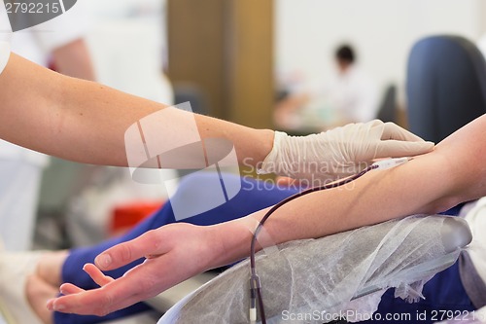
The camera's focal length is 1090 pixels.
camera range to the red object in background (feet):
13.4
